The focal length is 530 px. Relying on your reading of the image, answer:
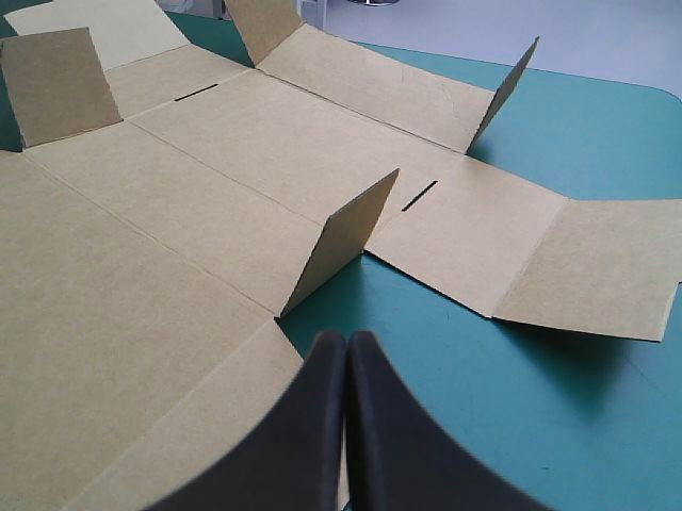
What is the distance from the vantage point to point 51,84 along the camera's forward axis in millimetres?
444

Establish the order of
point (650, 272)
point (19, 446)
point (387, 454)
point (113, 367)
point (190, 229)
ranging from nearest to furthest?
point (387, 454)
point (19, 446)
point (113, 367)
point (650, 272)
point (190, 229)

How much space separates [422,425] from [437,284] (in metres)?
0.302

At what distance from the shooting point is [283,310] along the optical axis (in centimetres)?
33.1

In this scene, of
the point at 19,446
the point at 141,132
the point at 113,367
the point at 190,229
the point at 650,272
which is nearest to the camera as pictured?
the point at 19,446

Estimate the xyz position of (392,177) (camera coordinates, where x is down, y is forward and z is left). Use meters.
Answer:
(-0.035, 0.339, -0.034)

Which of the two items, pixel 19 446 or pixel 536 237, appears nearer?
pixel 19 446

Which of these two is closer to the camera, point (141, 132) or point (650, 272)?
point (650, 272)

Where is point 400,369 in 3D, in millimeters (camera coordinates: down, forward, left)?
(84, 318, -36)

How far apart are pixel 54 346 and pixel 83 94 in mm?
255

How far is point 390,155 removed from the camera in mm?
506

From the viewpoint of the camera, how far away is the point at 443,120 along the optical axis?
1.872ft

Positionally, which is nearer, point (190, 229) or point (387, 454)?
point (387, 454)

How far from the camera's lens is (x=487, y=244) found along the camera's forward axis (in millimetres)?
419

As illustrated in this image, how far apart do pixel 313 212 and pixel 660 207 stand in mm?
267

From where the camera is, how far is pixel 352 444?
0.318 feet

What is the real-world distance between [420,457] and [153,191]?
0.390m

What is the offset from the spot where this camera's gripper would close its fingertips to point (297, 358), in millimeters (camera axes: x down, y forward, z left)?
(44, 192, 26)

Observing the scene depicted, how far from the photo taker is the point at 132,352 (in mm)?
305

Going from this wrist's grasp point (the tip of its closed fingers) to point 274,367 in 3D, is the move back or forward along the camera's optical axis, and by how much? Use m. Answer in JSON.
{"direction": "forward", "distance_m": 0.186}

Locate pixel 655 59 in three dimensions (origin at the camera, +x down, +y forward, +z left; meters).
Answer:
(-0.264, 0.815, -0.485)

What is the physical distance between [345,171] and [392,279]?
0.137 meters

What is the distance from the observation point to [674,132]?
0.611m

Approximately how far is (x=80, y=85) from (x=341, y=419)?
460mm

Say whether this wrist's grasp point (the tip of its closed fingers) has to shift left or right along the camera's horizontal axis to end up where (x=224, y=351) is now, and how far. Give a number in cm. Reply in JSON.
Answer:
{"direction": "left", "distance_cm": 7.0}

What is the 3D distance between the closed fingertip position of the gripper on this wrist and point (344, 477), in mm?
142

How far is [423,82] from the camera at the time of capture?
62.5 cm
